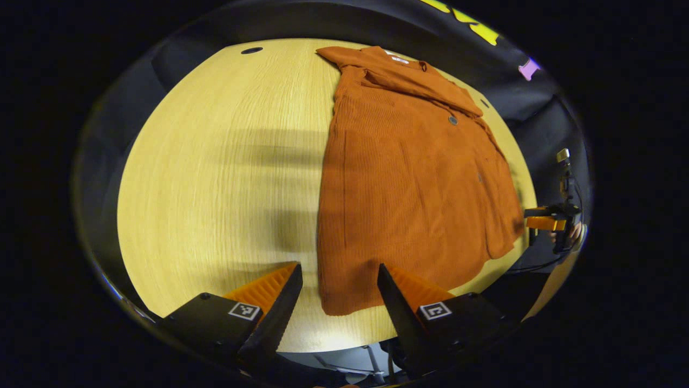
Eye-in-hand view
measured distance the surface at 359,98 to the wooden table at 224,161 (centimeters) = 18.7
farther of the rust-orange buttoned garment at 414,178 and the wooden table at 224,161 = rust-orange buttoned garment
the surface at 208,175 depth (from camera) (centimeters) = 14.0
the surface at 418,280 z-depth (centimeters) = 10.3
